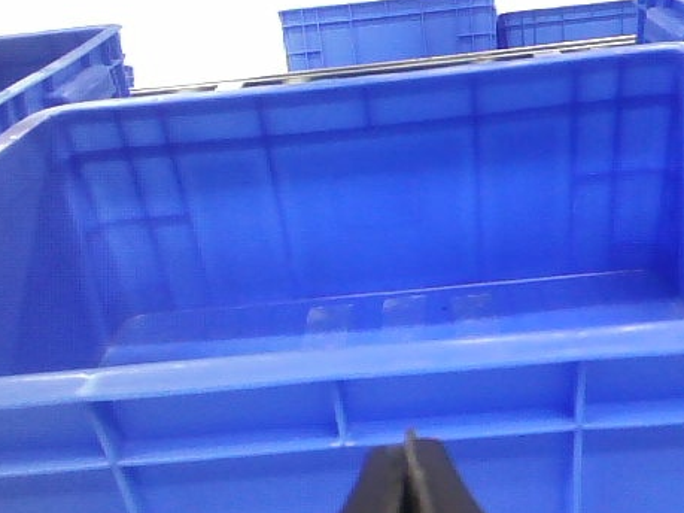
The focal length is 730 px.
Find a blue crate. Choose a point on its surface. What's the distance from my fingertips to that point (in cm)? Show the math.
Where the fingertips would meet: pixel (405, 497), depth ≈ 11.7 cm
Blue crate: pixel (437, 24), depth ≈ 135.3 cm
Ahead = object depth - fingertip depth = 135.3 - 11.7 = 123.6 cm
Right of the fingertips ≈ 6.5 cm
Down from the fingertips ≈ -53.8 cm
Straight-line distance = √(ahead² + right² + down²) = √(123.6² + 6.5² + (-53.8)²) = 135.0 cm
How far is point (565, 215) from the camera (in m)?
0.503
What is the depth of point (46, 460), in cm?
21.2
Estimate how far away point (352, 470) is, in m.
0.217
